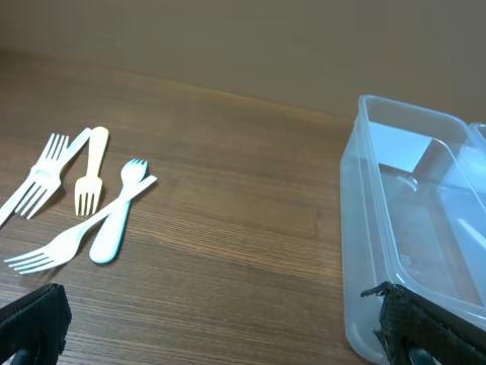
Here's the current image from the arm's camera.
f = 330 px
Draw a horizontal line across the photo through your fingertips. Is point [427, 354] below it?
Yes.
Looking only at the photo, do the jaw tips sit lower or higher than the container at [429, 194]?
In the photo, the jaw tips appear lower than the container at [429, 194].
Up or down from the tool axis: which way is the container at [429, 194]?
Shift down.
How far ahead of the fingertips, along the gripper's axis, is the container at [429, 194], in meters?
Around 0.318m forward.
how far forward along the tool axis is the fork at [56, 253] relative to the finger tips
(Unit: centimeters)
About 15.3cm along the axis.
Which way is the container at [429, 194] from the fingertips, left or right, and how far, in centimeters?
Around 27.4cm right.
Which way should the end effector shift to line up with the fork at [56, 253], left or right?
Left!
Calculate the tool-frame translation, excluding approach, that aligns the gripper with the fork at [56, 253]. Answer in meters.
Go 0.145m left and 0.105m down.
